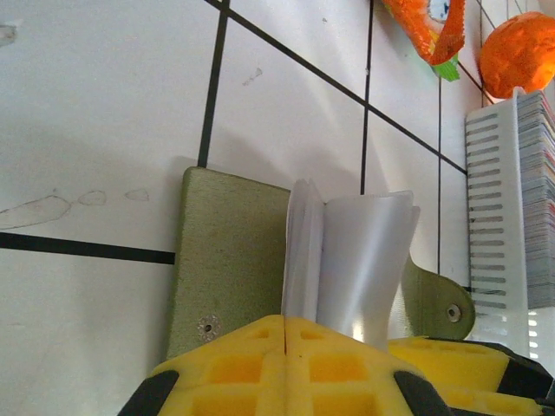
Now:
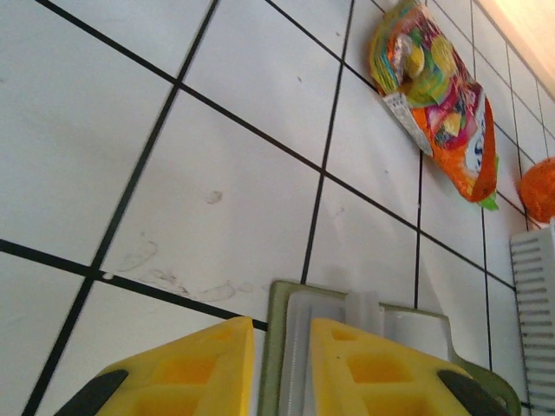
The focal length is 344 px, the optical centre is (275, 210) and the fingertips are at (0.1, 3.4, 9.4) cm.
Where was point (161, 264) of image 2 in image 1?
out of view
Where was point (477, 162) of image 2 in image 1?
[444, 8]
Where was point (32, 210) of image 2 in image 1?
out of view
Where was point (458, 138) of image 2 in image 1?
out of view
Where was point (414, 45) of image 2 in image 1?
out of view
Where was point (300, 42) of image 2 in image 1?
out of view
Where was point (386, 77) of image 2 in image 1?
out of view
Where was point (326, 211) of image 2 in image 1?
[234, 70]
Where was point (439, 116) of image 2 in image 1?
out of view
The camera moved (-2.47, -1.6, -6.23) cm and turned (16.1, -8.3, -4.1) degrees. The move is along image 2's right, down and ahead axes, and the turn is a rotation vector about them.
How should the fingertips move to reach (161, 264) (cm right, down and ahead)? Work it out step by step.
Match in image 1: out of view, so can't triangulate
Depth by eye ~ 14.6 cm
Right of the camera = (x - centre x) * depth / focal length = (161 - 275) * 14.6 / 344 = -4.8 cm
Down from the camera = (y - centre y) * depth / focal length = (264 - 210) * 14.6 / 344 = 2.3 cm
From the fingertips = (right, down, depth) - fingertips = (-4.8, 2.3, 14.6) - (0.1, 3.4, 9.4) = (-4.9, -1.1, 5.2) cm
Between the fingers? no
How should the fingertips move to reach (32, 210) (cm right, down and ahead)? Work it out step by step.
Match in image 1: out of view, so can't triangulate
Depth by eye ~ 12.4 cm
Right of the camera = (x - centre x) * depth / focal length = (32 - 275) * 12.4 / 344 = -8.8 cm
Down from the camera = (y - centre y) * depth / focal length = (210 - 210) * 12.4 / 344 = 0.0 cm
From the fingertips = (right, down, depth) - fingertips = (-8.8, 0.0, 12.4) - (0.1, 3.4, 9.4) = (-8.9, -3.4, 3.0) cm
Between the fingers? no
